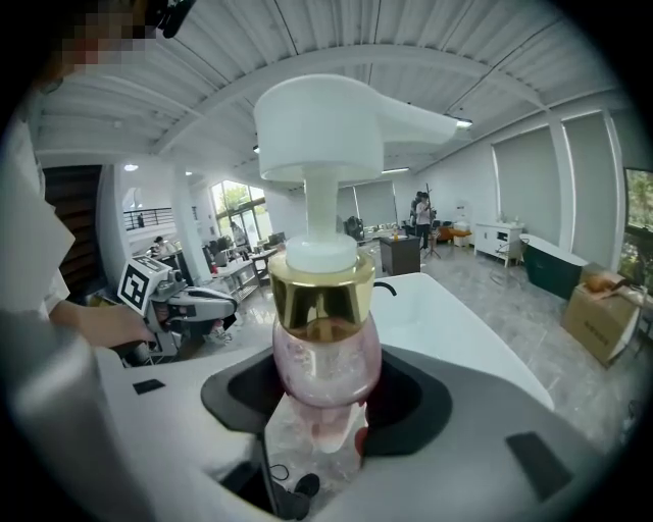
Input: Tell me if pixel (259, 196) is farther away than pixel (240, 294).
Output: yes
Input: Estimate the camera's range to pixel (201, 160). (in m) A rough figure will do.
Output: 2.0 meters
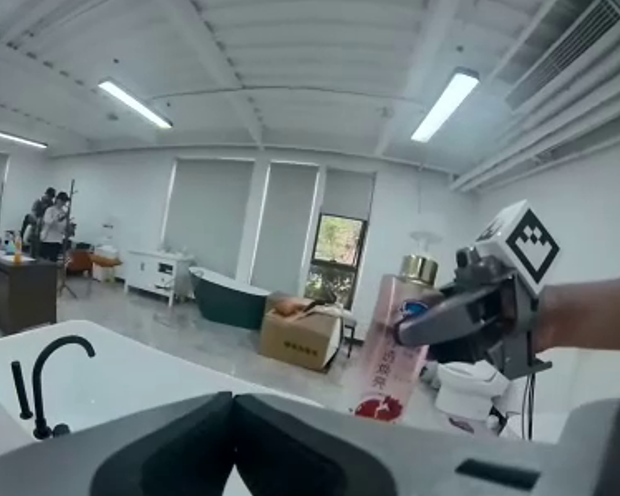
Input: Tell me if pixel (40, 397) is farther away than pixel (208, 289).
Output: no
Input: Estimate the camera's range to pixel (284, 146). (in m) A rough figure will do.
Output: 3.8 meters
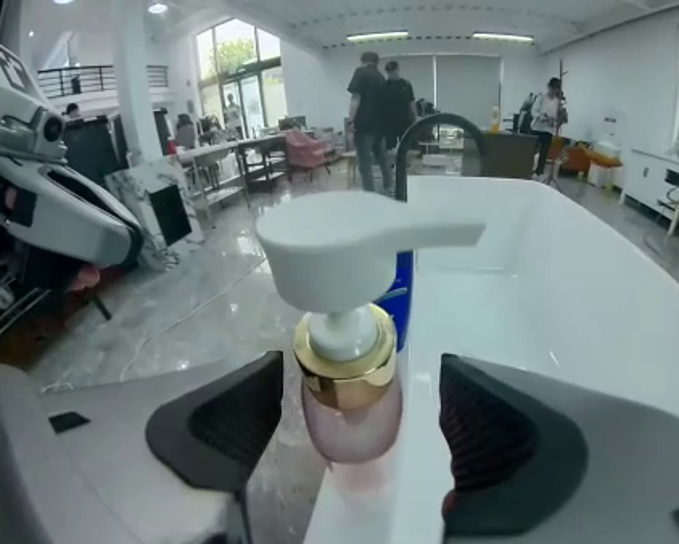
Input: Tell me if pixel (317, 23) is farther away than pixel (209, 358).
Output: yes
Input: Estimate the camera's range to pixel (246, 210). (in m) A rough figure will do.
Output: 2.8 meters
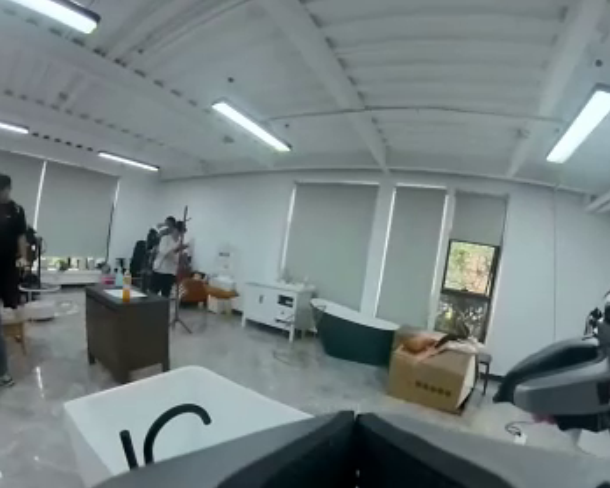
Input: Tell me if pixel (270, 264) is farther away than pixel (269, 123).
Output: yes
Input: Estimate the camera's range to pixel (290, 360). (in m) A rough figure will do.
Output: 3.1 meters
